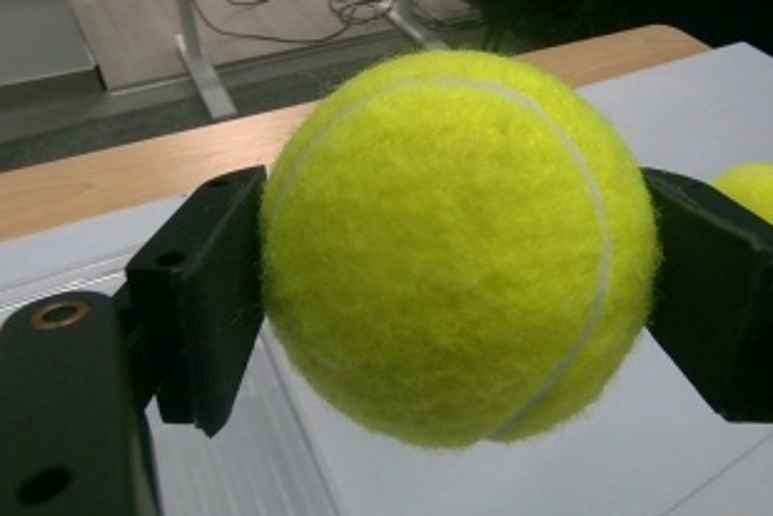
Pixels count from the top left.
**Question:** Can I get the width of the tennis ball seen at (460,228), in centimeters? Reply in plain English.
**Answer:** Width-wise, the tennis ball seen at (460,228) comes in at 6.7 centimetres.

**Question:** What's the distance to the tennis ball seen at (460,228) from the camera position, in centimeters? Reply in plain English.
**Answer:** The tennis ball seen at (460,228) appears at a camera distance of 7.9 centimetres.

